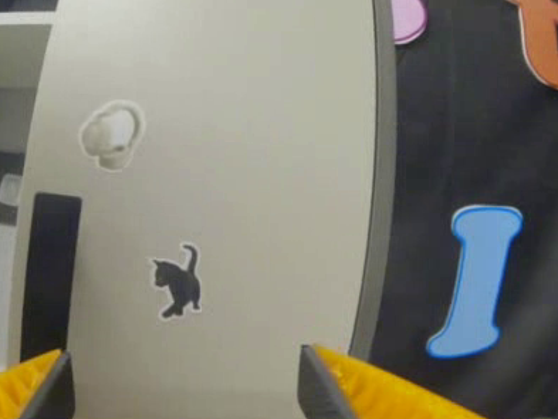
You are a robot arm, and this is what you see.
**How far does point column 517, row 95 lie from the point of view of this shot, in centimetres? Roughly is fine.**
79 cm.

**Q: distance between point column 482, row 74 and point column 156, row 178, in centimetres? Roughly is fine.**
73 cm.

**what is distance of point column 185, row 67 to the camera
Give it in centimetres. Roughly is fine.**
30 cm.

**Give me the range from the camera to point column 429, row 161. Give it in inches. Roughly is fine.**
31 in.

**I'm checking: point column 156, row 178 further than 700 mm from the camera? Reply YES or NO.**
NO.

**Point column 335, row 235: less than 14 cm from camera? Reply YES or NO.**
NO.

